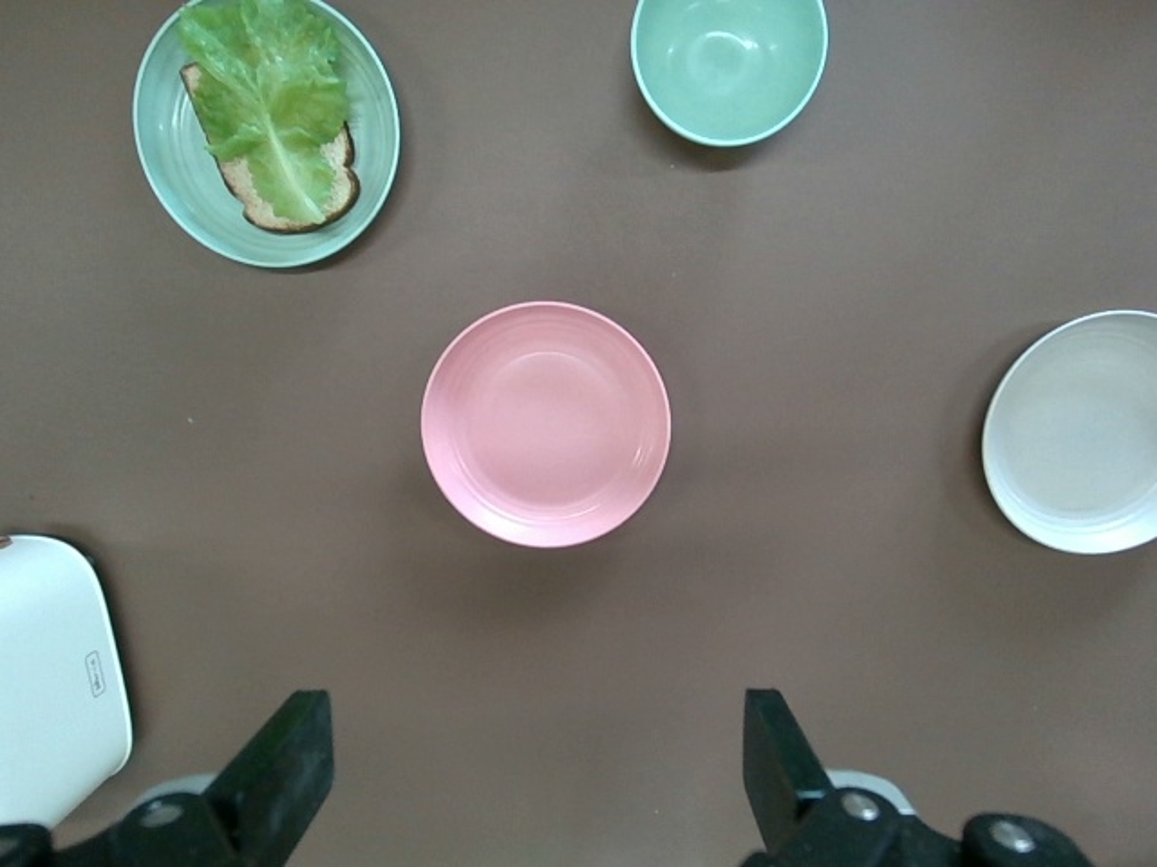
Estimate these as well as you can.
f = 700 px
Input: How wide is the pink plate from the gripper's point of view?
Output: Approximately 0.197 m.
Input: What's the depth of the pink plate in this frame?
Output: Approximately 0.575 m.
